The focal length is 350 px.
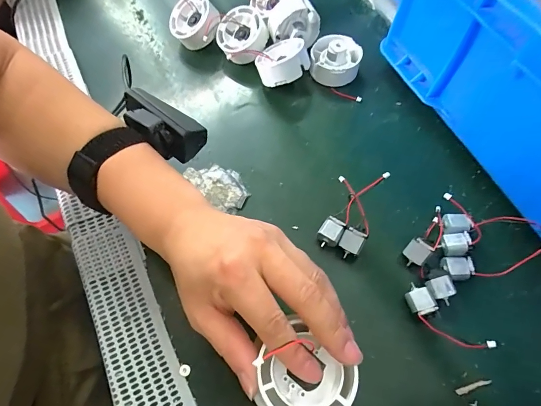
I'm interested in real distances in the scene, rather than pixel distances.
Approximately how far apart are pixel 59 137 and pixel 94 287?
12.2 centimetres

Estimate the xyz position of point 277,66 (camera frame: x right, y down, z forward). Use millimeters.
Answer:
(7, -141, 371)

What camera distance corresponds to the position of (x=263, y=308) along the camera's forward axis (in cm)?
17.9

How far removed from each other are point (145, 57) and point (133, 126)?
19.8 cm

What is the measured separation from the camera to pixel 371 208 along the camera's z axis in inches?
13.13

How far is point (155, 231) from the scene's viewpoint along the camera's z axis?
0.233 m

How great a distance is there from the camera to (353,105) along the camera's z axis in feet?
1.286

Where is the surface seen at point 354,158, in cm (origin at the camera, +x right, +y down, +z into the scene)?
(8.3, -4.4, 35.6)

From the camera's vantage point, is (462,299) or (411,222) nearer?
(462,299)

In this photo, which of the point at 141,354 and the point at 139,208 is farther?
the point at 141,354

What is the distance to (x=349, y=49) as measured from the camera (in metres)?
0.406

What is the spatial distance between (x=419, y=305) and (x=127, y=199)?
9.12 inches

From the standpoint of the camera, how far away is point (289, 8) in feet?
1.326

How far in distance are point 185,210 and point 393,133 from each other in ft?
0.775

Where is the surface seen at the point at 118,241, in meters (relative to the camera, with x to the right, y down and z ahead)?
(-0.135, 0.035, 0.308)

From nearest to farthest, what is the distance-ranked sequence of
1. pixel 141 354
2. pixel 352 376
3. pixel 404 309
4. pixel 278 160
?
pixel 352 376, pixel 141 354, pixel 404 309, pixel 278 160

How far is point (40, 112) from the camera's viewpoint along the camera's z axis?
0.255 metres

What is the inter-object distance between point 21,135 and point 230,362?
0.728 ft

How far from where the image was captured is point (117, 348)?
0.265 metres

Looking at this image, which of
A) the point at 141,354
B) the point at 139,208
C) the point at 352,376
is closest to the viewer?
the point at 352,376

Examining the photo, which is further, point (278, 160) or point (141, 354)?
point (278, 160)

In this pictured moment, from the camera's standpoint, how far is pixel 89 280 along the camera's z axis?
28.9cm

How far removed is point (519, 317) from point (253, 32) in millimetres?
377
